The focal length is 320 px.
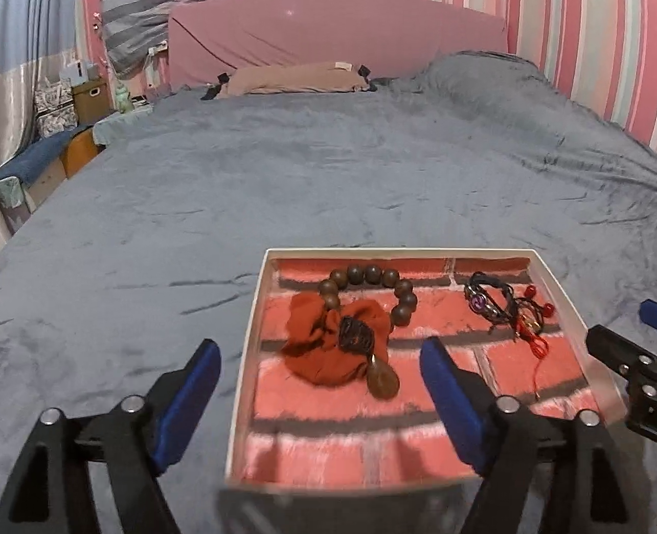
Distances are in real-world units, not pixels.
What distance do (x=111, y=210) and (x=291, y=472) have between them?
1.696ft

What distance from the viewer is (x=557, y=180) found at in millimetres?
556

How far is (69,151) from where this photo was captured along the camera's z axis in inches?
47.21

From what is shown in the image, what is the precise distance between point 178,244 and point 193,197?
0.136m

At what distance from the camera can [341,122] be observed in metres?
0.803

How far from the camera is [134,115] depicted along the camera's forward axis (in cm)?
130.1

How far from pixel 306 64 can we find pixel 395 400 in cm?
164.0

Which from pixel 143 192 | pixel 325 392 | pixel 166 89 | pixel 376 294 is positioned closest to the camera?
pixel 325 392

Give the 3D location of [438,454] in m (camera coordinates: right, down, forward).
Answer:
(0.084, 0.143, 0.198)

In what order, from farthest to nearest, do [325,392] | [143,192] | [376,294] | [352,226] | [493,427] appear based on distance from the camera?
[143,192] > [352,226] > [376,294] > [325,392] > [493,427]

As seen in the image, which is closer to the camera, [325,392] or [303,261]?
[325,392]

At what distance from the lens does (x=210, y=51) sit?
4.330 ft

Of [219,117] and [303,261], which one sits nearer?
[303,261]

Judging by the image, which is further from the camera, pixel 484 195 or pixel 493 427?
pixel 484 195

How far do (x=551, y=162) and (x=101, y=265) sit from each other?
0.946m

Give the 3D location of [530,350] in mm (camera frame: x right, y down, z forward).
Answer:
(207, 87, 266)

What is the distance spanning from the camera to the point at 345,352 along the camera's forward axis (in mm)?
237

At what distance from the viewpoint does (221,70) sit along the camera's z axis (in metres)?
1.386

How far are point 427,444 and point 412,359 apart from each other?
0.082 metres

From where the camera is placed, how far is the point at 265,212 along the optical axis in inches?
17.75

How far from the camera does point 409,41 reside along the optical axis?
1353 millimetres

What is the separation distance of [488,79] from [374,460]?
1448 mm

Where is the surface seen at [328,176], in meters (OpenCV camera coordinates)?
(0.000, -0.161, 0.544)
